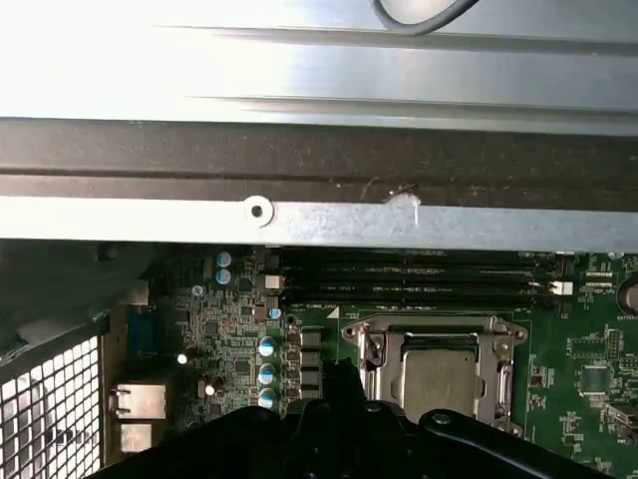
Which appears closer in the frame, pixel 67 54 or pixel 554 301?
pixel 554 301

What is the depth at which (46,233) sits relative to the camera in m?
0.062

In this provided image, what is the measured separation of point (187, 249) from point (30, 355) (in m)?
0.093

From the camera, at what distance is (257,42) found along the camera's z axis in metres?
0.231

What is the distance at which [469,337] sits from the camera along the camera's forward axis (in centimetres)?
21.5

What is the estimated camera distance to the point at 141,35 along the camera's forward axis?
22.9 cm

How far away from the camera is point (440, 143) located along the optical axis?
0.202 ft

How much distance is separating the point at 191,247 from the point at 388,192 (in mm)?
171

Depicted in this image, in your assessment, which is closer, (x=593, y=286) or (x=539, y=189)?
(x=539, y=189)

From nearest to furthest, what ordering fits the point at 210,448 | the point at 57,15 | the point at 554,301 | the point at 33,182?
1. the point at 33,182
2. the point at 210,448
3. the point at 554,301
4. the point at 57,15

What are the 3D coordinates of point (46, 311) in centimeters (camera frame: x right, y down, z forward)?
(-7.4, 1.8, 10.6)

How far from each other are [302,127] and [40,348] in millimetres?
133

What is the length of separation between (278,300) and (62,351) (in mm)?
96

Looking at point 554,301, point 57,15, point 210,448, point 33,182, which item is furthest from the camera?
point 57,15

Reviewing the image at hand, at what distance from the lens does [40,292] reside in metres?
0.098

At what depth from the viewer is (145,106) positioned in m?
0.233

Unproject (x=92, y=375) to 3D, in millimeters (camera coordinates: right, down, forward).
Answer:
(-99, 57, 172)

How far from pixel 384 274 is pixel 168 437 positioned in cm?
14.6

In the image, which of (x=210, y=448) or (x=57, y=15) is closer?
(x=210, y=448)

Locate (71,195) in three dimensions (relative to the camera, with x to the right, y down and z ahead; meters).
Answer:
(-0.039, -0.008, 0.062)

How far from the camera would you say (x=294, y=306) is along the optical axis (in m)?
0.217

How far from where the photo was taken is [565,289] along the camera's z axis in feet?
0.658

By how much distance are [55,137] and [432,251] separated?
187 mm
